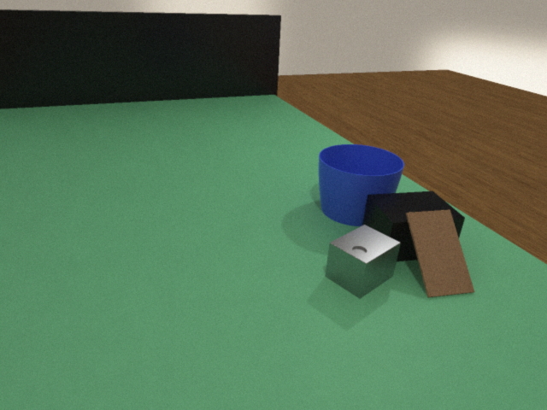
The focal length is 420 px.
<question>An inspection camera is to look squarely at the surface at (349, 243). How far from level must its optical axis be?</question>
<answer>89 degrees.</answer>
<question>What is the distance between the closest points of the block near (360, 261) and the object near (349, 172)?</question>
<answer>9 centimeters.</answer>
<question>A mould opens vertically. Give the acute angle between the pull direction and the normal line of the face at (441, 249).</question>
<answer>40 degrees.</answer>
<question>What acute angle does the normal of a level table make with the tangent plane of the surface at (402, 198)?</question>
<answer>90 degrees.</answer>
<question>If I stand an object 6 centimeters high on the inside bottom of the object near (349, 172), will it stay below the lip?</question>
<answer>Yes.</answer>
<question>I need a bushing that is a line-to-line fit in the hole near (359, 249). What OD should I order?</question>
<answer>2 centimeters.</answer>
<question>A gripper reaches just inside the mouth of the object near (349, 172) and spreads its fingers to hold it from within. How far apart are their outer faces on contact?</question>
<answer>15 centimeters.</answer>
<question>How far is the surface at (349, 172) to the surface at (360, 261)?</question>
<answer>32 centimeters.</answer>
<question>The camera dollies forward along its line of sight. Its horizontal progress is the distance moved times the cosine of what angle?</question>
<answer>28 degrees.</answer>
